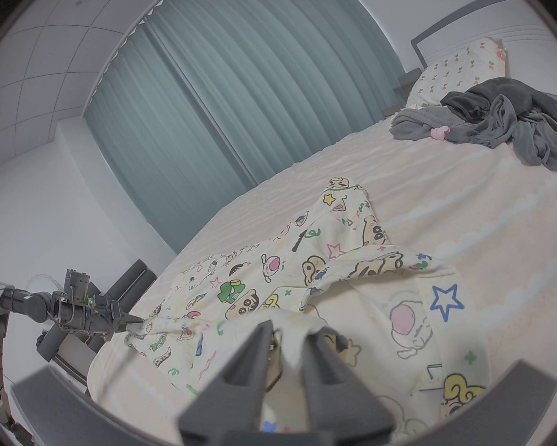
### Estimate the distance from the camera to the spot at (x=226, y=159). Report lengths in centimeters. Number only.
151.2

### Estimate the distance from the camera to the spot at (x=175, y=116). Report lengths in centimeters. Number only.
135.0

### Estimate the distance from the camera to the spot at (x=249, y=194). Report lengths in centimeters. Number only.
116.2

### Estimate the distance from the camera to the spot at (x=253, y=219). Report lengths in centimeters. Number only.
57.3

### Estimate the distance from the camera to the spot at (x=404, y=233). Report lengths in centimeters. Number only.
16.4

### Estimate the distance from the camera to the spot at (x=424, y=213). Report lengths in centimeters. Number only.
16.7

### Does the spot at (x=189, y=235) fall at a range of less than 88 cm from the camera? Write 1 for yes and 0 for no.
0

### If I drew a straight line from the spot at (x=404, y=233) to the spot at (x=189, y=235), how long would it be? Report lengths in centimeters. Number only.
226.5

